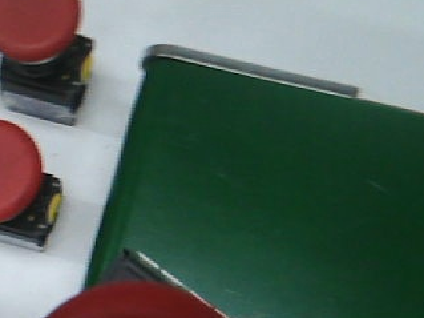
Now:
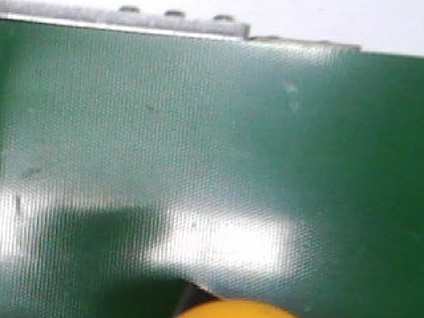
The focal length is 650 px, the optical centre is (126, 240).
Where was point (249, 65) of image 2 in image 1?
[354, 119]
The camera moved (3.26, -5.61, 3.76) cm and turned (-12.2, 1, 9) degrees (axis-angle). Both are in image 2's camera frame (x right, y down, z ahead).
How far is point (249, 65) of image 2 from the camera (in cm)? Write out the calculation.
In image 1: (354, 119)
Lens distortion: small
With the camera's turn undone = (354, 119) rotated by (12.2, -1, -9) degrees = (323, -68)
Disparity in y = -68 − 65 = -133 px
Pixels from centre = -68 − 240 = -308 px
Depth = (focal length × move down − pixels from centre × move ahead) ÷ disparity = (650 × (-5.61) − (-308) × 3.76) ÷ (-133) = (-3646.5 − (-1158.08)) ÷ (-133) = -2488.42 ÷ (-133) = 18.7 cm
